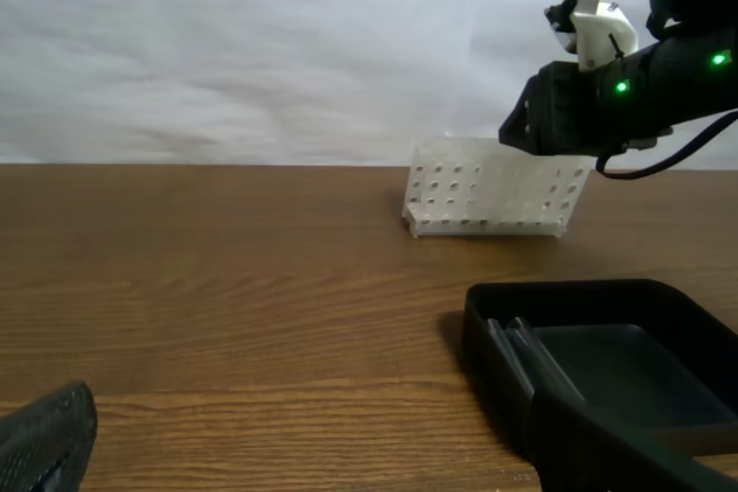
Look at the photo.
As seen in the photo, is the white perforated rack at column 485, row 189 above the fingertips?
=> yes
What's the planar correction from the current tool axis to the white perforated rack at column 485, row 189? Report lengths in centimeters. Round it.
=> 17 to the right, 8 down
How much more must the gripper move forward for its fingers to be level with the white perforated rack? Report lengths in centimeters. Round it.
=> 37
